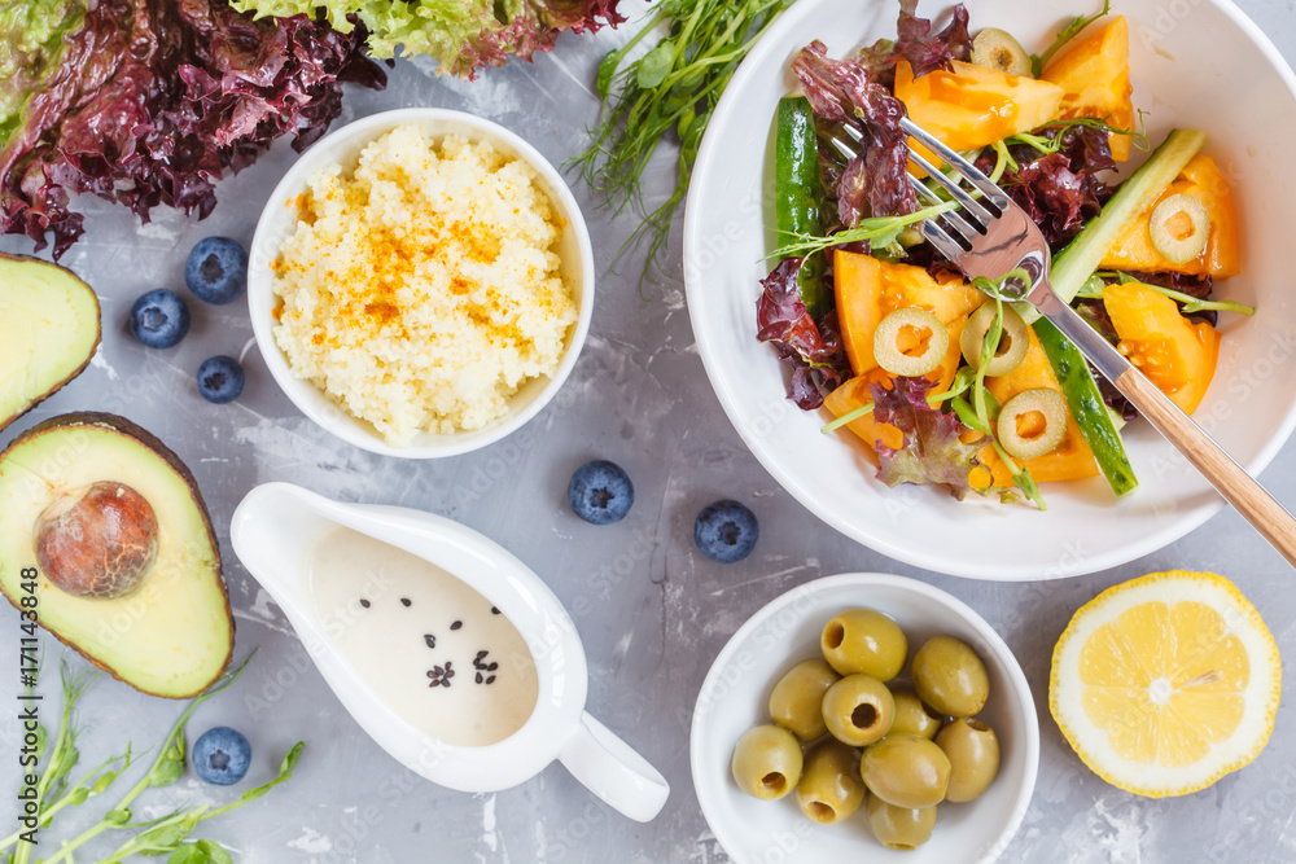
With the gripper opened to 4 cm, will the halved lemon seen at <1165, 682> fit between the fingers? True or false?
False.
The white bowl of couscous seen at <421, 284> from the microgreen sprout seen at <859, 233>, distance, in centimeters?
12.4 cm.
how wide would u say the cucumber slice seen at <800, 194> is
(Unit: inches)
0.5 in.
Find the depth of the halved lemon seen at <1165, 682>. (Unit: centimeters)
36.2 cm.
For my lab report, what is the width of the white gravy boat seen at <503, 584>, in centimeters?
6.8 cm.
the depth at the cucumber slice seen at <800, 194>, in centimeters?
32.0 cm.
